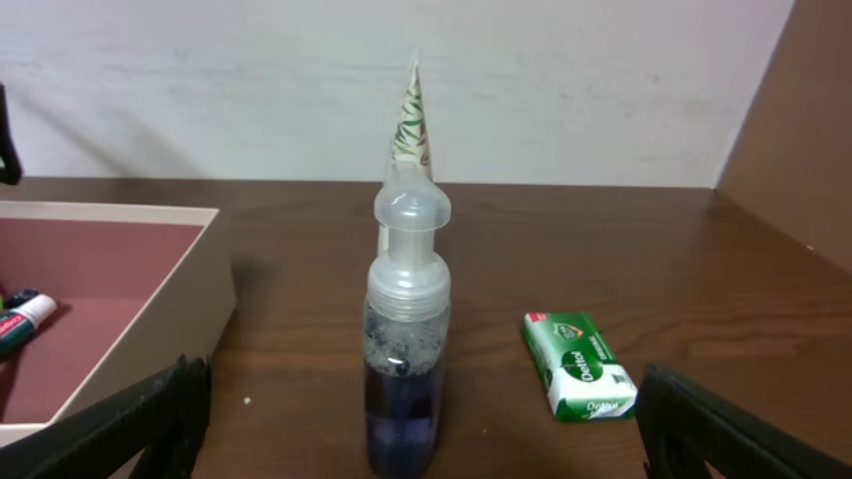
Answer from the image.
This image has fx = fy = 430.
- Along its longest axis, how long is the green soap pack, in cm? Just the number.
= 8.4
